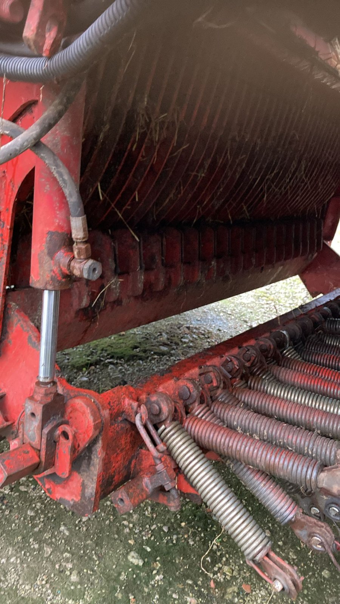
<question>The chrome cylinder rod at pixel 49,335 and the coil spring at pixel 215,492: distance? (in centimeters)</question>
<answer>They're about 34.1 centimeters apart.</answer>
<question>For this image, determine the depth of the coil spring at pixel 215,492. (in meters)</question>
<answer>I'd say 0.962 meters.</answer>
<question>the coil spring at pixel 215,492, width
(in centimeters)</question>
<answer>Maybe 4.2 centimeters.</answer>
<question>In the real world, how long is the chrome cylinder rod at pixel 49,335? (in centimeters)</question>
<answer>Approximately 13.3 centimeters.</answer>
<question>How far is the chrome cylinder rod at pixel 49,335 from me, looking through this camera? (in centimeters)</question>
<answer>The camera is 92.6 centimeters from the chrome cylinder rod at pixel 49,335.</answer>
